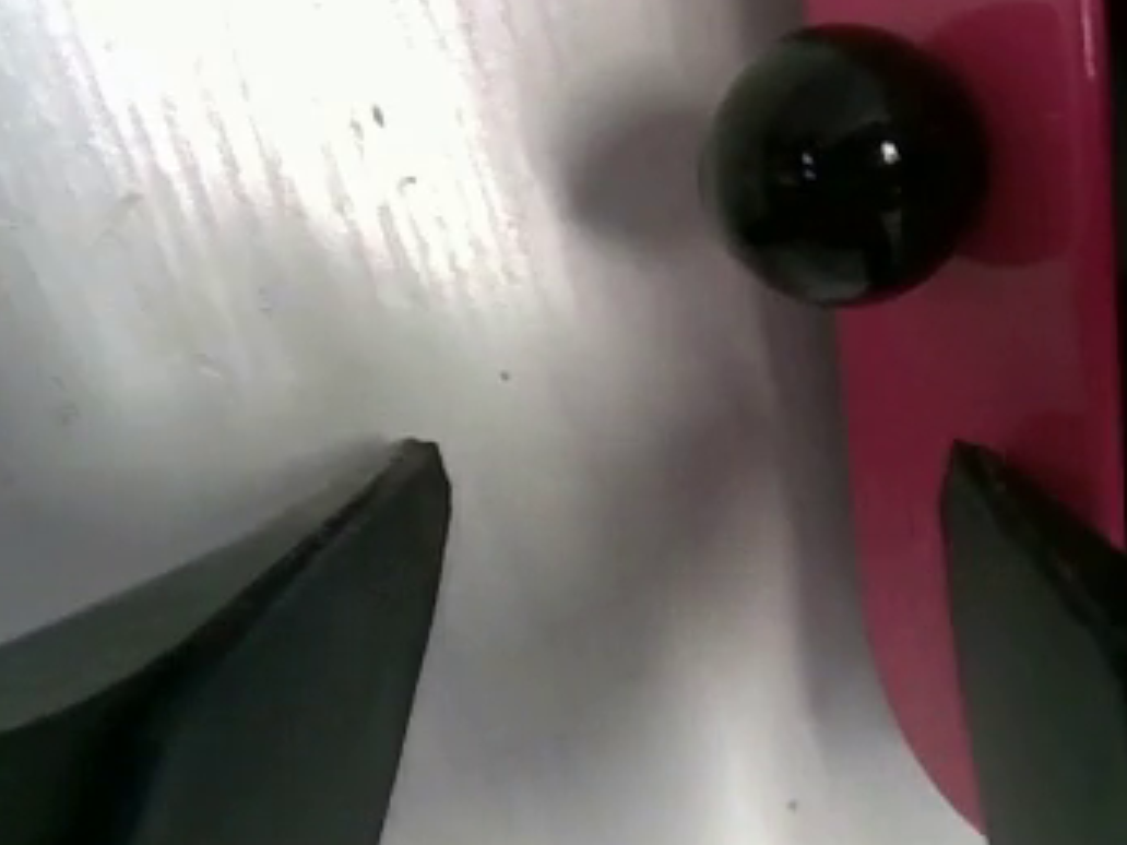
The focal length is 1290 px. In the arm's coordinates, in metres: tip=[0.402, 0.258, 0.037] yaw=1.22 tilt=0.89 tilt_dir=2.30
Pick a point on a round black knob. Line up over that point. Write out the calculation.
Round black knob: pixel (843, 162)
Going straight down, the gripper lands at: (613, 438)
Gap right in the picture ≈ 0.004 m
Gap up in the picture ≈ 0.036 m
Picture right, in the arm's axes = (cos(yaw), sin(yaw)) = (cos(1.22), sin(1.22)) = (0.344, 0.939)
Picture up, in the arm's axes = (-sin(yaw), cos(yaw)) = (-0.939, 0.344)
Move = gap right · picture right + gap up · picture up = 0.004 · (0.344, 0.939) + 0.036 · (-0.939, 0.344) = (-0.032, 0.016) m
New position = tip + move = (0.402, 0.258) + (-0.032, 0.016) = (0.370, 0.274) m
Distance to move = √((-0.032)² + 0.016²) = 0.036 m
Lined up already (within 0.02 m)? 0.036 ≥ 0.02, so no
